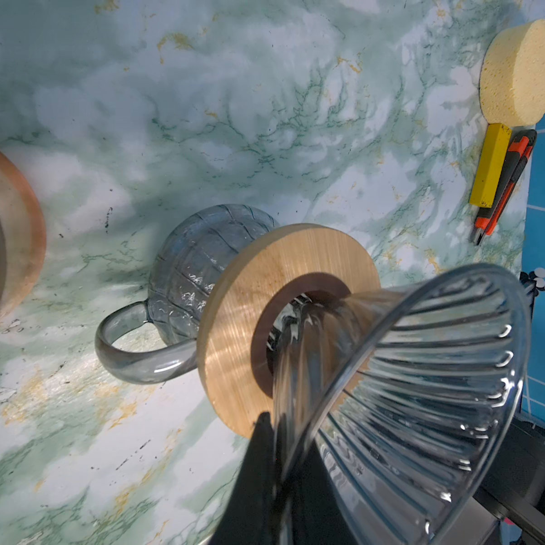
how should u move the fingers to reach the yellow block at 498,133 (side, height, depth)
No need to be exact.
right by 26 centimeters, up by 4 centimeters, forward by 32 centimeters
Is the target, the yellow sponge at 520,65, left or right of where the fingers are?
right
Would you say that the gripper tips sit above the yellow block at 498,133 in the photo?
no
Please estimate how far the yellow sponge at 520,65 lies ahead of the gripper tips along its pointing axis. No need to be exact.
approximately 30 centimeters
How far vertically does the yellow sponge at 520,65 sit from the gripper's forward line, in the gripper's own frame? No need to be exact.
up by 11 centimeters
